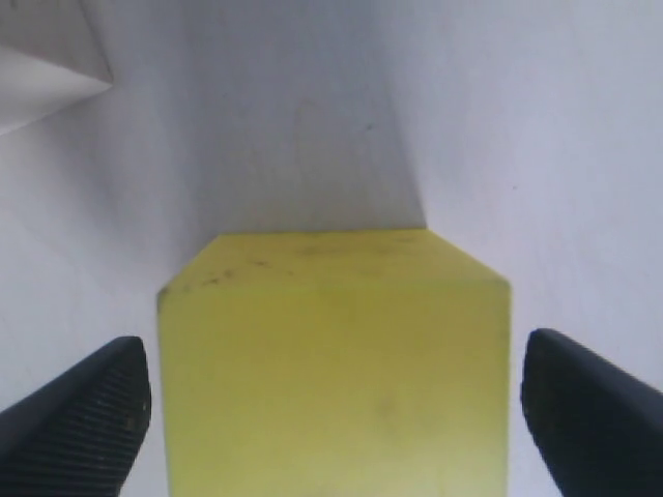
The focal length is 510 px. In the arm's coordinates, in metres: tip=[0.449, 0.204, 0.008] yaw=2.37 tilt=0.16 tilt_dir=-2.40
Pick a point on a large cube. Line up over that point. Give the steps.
Large cube: at (335, 362)
Spot straight below the gripper: (336, 371)
Gap right in the picture ≈ -0.002 m
Gap up in the picture ≈ 0.018 m
Picture right, in the arm's axes = (cos(yaw), sin(yaw)) = (cos(2.37), sin(2.37)) = (-0.717, 0.697)
Picture up, in the arm's axes = (-sin(yaw), cos(yaw)) = (-0.697, -0.717)
Move = gap right × picture right + gap up × picture up = -0.002 × (-0.717, 0.697) + 0.018 × (-0.697, -0.717) = (-0.011, -0.014) m
Target = tip + move = (0.449, 0.204) + (-0.011, -0.014) = (0.438, 0.190) m
Distance to move = √((-0.011)² + (-0.014)²) = 0.018 m
Lined up already (within 0.02 m)? 0.018 < 0.02, so yes
